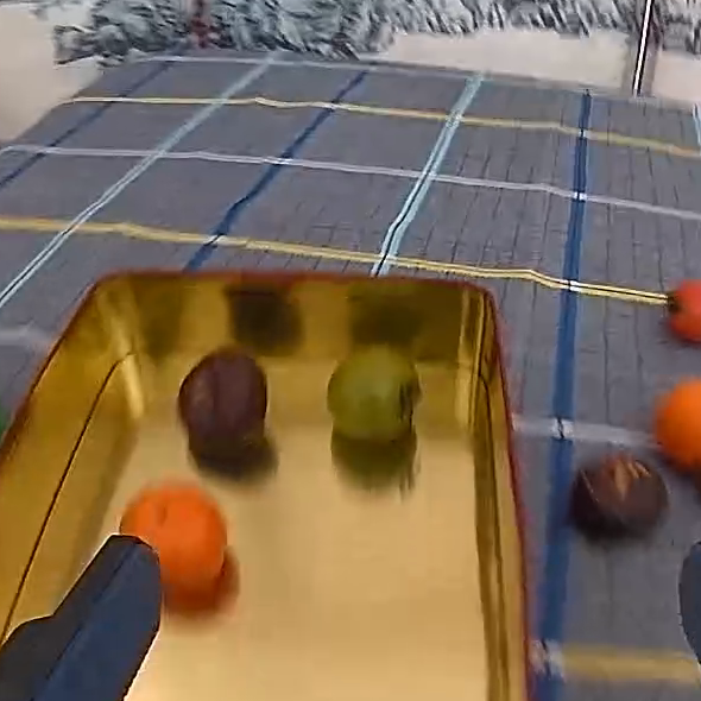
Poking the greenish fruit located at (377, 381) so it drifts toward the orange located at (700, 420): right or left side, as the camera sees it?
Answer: left
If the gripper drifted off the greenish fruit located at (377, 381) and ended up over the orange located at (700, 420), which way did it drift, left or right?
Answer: right
